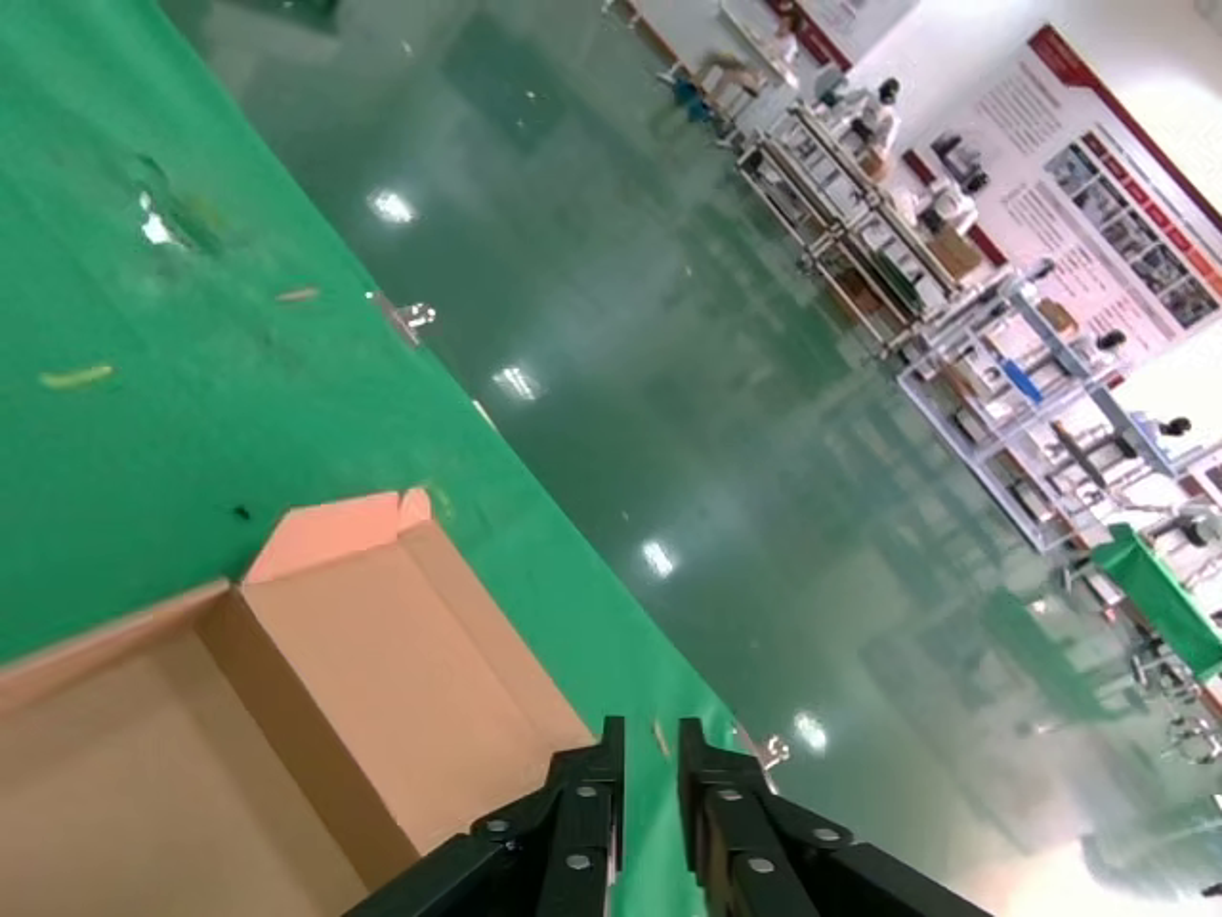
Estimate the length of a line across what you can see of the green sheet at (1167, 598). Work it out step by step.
Actual size ≈ 32.7 cm
Edge pixels: (1146, 617), (1180, 587)
Size in pixels = √((1180 − 1146)² + (617 − 587)²) = 45 px
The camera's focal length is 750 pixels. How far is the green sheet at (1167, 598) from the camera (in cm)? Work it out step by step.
Distance from the camera = focal length × actual size ÷ size in pixels = 750 × 32.7 ÷ 45 = 545.0 cm
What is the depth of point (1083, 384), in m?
5.72
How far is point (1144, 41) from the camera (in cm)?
557.5
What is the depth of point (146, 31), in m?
0.78
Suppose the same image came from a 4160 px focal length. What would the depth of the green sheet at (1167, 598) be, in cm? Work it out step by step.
Distance from the camera = focal length × actual size ÷ size in pixels = 4160 × 32.7 ÷ 45 = 3022.9 cm
